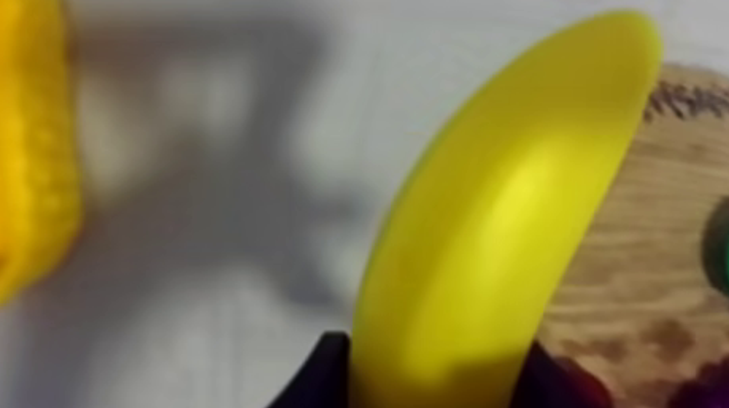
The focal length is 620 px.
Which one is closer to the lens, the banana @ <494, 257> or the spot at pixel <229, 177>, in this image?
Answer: the banana @ <494, 257>
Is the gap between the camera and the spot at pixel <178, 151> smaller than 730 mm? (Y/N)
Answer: Y
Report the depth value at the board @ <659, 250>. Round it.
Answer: ~36 cm
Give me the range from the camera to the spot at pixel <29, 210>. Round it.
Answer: ~25 cm
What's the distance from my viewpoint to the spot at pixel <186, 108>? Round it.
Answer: ~36 cm
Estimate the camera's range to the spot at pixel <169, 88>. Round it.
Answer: ~36 cm
